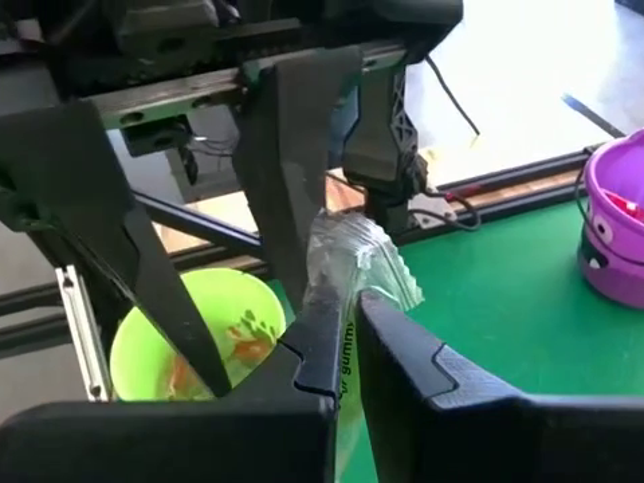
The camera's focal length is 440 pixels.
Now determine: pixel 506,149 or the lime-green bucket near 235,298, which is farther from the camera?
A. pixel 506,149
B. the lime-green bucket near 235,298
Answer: A
